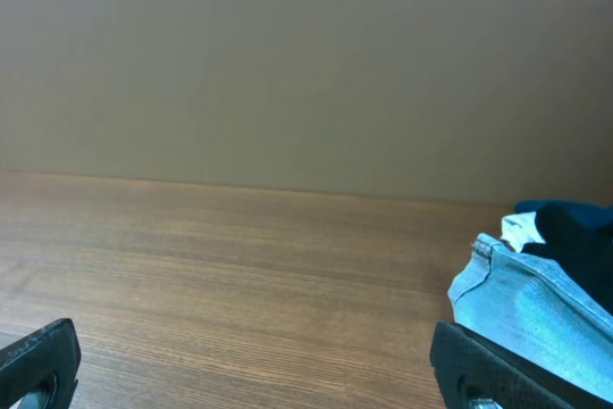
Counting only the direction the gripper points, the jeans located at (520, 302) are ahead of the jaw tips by 157 millimeters.
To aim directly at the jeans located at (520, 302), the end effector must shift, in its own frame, down.
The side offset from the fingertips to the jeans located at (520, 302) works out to 200 millimeters right.
